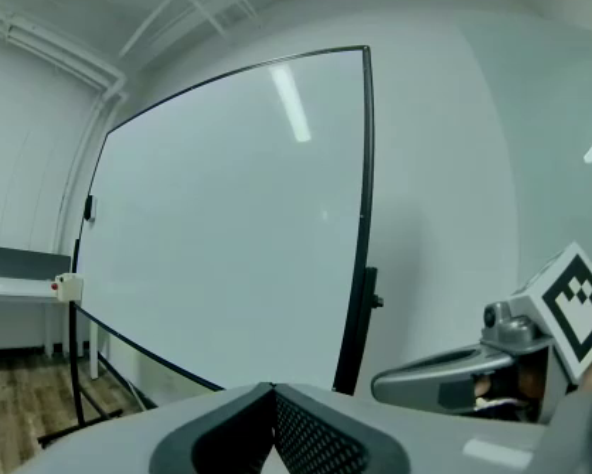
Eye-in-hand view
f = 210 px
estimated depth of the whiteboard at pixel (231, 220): 0.461 m
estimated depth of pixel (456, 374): 0.107 m
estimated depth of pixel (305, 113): 0.476 m
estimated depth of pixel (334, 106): 0.462 m
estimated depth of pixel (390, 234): 0.764 m
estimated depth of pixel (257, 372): 0.373 m
